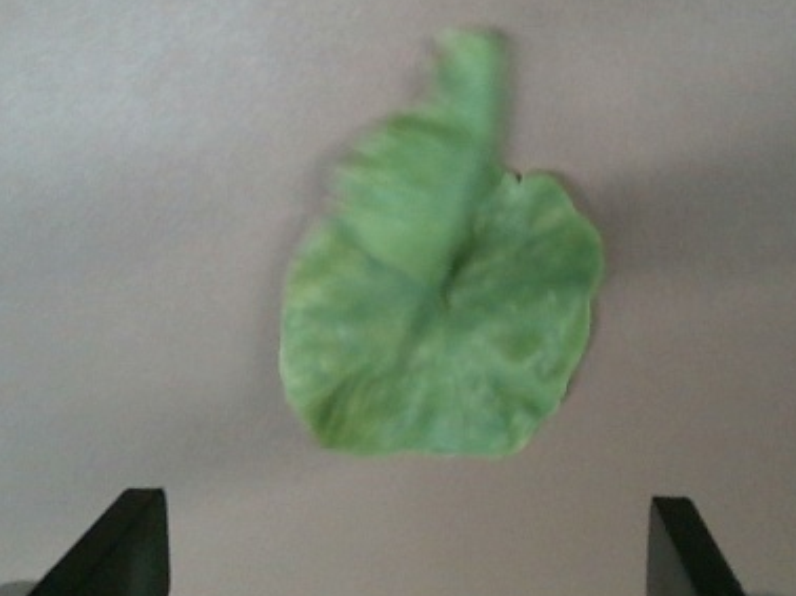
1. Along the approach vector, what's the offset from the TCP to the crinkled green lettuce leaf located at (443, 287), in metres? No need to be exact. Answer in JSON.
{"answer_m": 0.11}
